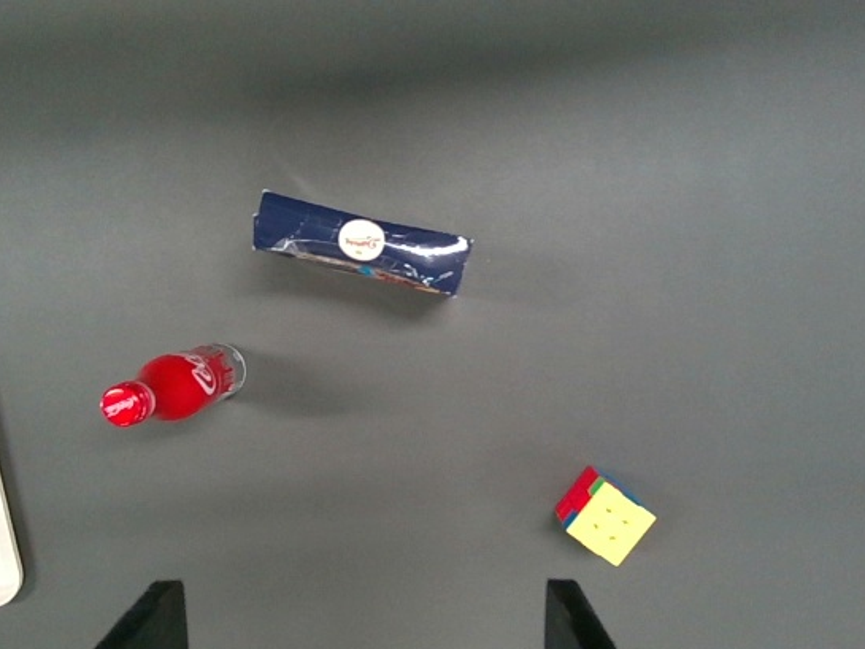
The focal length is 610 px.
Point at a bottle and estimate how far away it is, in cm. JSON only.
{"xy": [173, 387], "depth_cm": 44.7}
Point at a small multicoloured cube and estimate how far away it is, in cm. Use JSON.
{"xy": [600, 514], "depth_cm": 52.6}
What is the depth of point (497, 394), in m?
0.572
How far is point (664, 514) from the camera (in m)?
0.582
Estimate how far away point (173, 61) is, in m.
0.540
